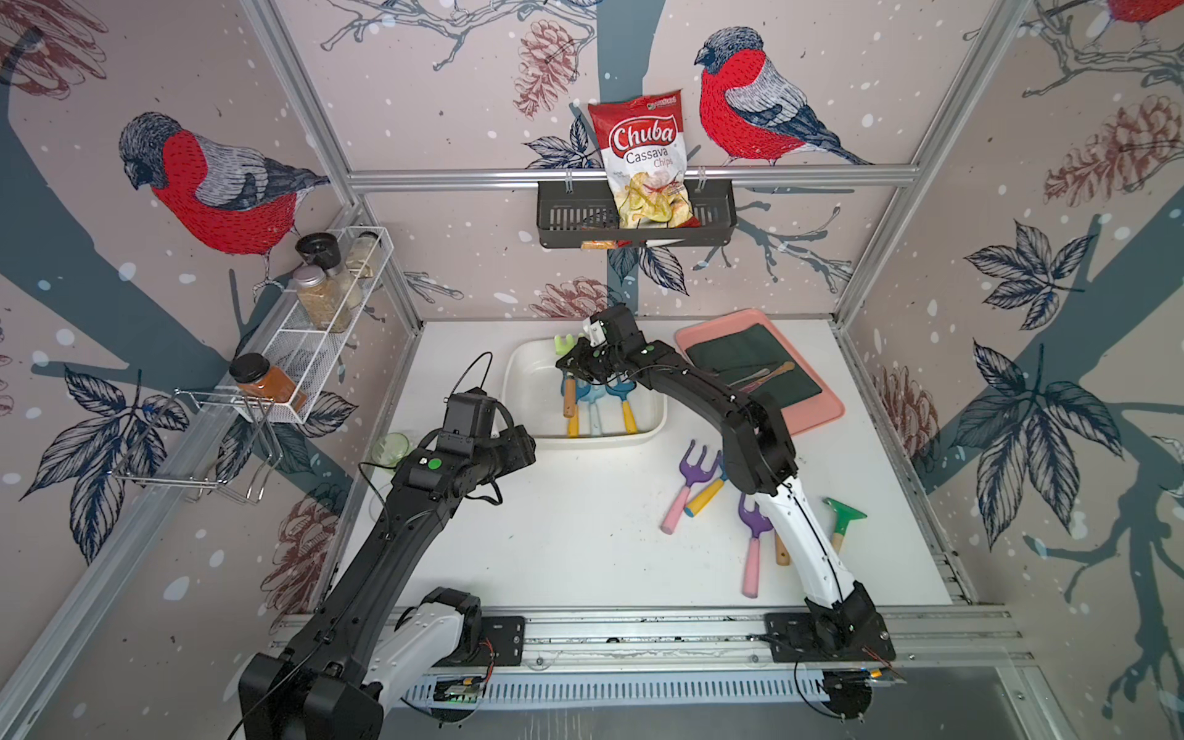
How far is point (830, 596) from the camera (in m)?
0.644
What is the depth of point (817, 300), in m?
1.254
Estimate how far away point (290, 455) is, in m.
0.810
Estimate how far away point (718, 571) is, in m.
0.823
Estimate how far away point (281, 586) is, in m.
0.770
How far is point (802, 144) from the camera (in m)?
0.939
